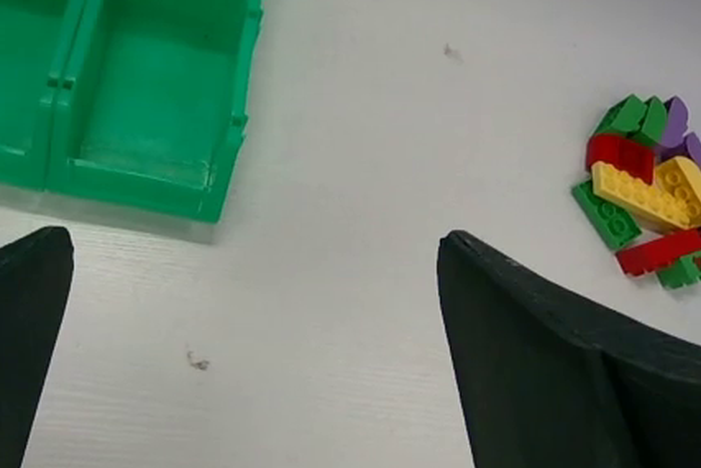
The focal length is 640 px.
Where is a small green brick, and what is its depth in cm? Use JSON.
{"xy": [611, 220], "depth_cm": 54.8}
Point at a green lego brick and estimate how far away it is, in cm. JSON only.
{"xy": [695, 266], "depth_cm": 52.3}
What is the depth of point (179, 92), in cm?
51.0
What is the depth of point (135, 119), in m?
0.492
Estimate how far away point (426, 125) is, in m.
0.554
